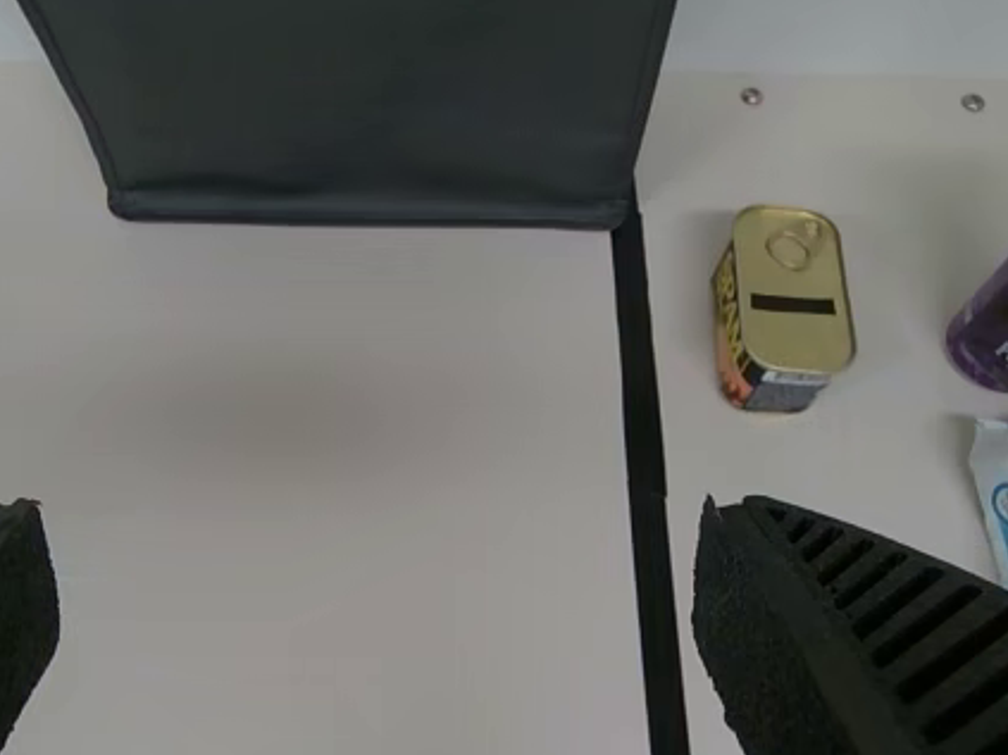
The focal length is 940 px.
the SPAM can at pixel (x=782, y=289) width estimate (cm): 6.3
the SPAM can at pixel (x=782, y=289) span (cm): 10.8
